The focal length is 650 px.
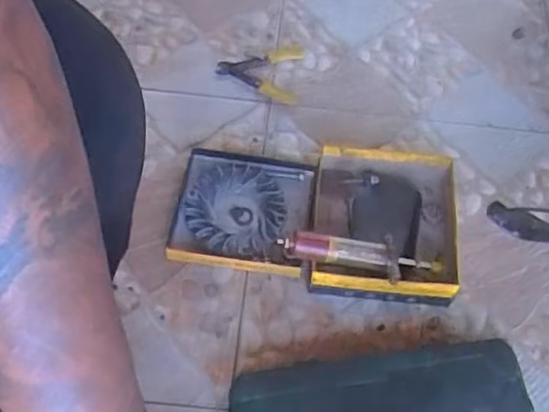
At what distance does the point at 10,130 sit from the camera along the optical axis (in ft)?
0.76

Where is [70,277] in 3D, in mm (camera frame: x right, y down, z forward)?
(-74, 26, 241)

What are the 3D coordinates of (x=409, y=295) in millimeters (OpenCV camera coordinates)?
(148, 99, 710)

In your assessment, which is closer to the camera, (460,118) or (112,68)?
(112,68)

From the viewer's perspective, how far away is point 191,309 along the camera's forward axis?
728mm

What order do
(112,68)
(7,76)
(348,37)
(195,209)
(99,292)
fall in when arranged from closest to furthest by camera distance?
(7,76) → (99,292) → (112,68) → (195,209) → (348,37)

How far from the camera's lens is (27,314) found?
0.23 metres

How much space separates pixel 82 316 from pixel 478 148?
0.68 metres

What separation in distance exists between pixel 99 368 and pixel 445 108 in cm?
70.6

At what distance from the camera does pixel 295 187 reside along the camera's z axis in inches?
30.60

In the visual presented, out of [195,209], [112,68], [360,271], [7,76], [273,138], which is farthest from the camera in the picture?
[273,138]

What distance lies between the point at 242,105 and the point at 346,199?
197mm

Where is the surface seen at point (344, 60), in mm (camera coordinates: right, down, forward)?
(97, -201, 897)

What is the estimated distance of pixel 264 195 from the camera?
2.500 ft

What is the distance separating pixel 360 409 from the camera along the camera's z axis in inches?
23.74

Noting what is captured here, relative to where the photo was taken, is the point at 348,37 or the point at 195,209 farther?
the point at 348,37

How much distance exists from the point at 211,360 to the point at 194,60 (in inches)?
16.01

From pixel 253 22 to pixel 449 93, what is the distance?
29.1 cm

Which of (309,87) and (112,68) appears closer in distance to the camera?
(112,68)

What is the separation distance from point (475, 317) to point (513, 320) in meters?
0.04

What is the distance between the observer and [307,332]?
698 mm

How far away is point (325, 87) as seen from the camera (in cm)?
87.3

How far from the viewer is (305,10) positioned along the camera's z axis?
0.93 m
